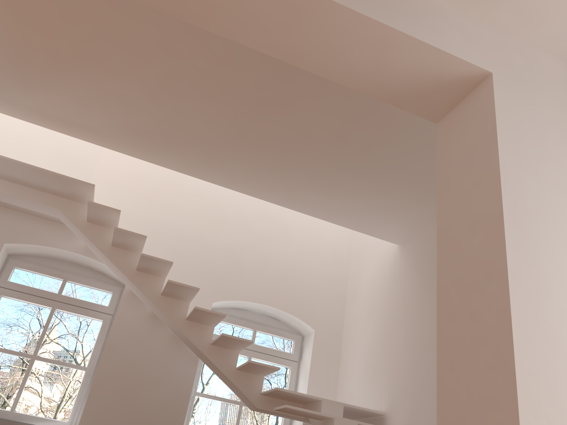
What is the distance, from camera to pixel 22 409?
6.37 m

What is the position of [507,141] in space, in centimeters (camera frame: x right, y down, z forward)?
(114, -36, 250)

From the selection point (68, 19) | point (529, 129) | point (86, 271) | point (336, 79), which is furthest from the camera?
point (86, 271)

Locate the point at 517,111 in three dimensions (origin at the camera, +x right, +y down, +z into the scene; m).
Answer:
(1.27, -0.55, 2.65)

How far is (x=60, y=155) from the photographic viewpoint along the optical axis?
579cm

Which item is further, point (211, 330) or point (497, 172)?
point (211, 330)

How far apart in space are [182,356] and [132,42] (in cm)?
332

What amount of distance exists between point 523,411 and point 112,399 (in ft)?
13.7

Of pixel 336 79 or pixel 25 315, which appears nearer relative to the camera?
pixel 336 79

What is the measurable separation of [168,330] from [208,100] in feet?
8.93

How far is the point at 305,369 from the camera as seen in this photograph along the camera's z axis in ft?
19.3

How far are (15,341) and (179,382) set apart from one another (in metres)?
2.93

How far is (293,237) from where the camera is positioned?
646 centimetres

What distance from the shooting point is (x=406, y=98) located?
2.99 metres

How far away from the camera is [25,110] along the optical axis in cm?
438

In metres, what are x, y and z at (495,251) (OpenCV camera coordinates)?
(0.97, 0.18, 2.24)

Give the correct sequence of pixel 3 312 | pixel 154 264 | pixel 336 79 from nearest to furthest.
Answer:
1. pixel 336 79
2. pixel 154 264
3. pixel 3 312

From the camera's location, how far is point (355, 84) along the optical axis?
2.95 m

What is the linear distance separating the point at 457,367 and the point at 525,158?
1109mm

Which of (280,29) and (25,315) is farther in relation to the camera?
(25,315)

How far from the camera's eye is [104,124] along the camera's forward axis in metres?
4.37

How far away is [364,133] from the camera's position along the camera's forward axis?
12.9ft

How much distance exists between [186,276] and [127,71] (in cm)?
268
